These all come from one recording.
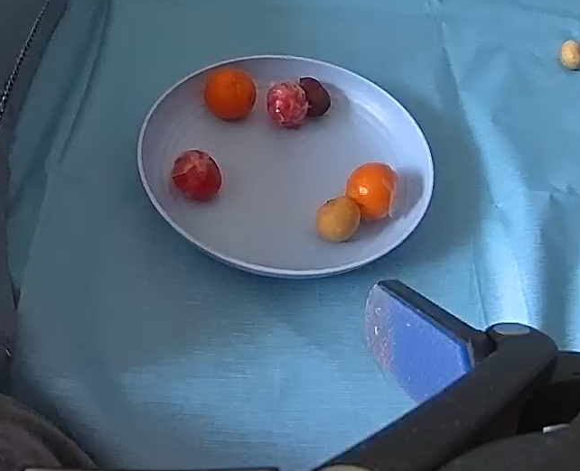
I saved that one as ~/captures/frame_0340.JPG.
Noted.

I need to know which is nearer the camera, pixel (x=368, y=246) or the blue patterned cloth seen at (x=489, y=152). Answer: Pixel (x=368, y=246).
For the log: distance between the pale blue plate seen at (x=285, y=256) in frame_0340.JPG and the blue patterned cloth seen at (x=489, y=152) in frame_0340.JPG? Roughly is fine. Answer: 188 millimeters.
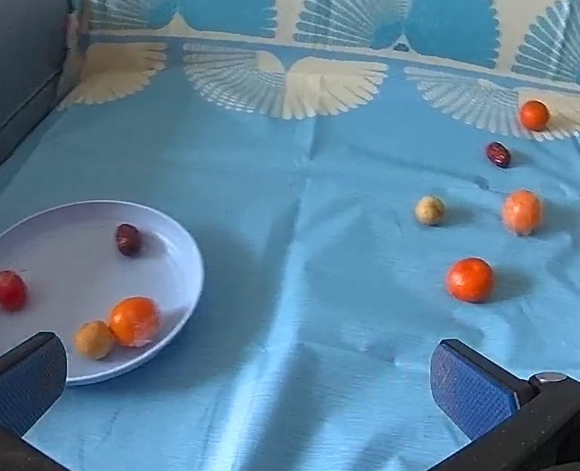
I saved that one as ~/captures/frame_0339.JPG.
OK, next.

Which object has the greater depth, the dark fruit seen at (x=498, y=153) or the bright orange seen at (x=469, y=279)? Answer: The dark fruit.
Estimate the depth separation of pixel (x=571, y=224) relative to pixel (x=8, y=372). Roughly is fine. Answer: 406 millimeters.
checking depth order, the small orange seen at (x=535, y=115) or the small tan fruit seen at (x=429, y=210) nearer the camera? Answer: The small tan fruit.
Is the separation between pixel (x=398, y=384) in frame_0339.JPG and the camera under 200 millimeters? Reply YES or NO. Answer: NO.
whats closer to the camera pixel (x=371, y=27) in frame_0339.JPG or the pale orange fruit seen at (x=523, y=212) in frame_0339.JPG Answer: The pale orange fruit seen at (x=523, y=212) in frame_0339.JPG.
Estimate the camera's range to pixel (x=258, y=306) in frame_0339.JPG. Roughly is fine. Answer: 435 millimeters.
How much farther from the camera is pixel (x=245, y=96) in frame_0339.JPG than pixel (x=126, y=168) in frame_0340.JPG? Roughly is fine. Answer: 244 millimeters.
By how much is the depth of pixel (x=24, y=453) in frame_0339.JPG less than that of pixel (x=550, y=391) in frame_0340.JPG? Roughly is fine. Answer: 29 millimeters.
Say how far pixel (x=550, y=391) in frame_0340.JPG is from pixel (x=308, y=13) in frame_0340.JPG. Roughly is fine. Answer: 532 millimeters.
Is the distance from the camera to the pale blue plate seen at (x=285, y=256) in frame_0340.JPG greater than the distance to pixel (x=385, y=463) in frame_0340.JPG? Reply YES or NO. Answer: YES.
